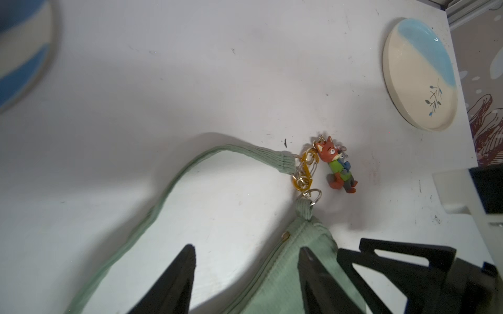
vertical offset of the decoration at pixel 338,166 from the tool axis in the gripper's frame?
3.1 centimetres down
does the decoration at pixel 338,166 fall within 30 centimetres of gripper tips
yes
